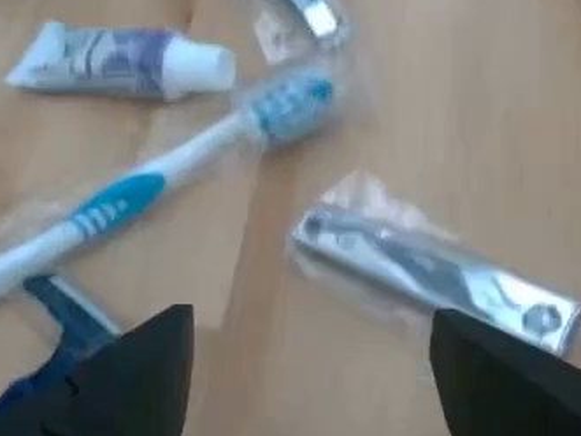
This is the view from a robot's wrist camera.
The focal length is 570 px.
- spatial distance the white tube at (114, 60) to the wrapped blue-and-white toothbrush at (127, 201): 59 millimetres
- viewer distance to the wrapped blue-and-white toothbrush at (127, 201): 185 millimetres
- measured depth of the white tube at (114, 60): 209 millimetres
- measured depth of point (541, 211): 168 millimetres
